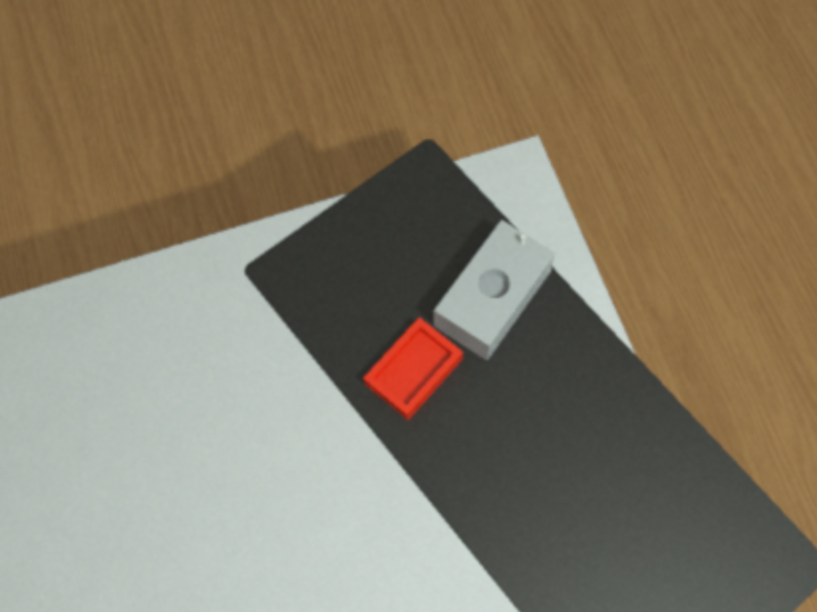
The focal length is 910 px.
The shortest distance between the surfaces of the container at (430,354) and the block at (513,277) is 0.4 inches.
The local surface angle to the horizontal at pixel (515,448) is 0°.
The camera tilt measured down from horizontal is 68°.
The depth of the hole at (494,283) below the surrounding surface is 0.7 inches.
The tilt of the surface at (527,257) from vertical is 90°.
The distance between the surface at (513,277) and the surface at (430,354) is 5.0 inches.
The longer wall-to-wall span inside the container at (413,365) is 3.1 inches.
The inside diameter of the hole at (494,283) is 1.4 inches.
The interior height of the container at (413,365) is 0.6 inches.
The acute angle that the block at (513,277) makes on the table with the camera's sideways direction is 55°.
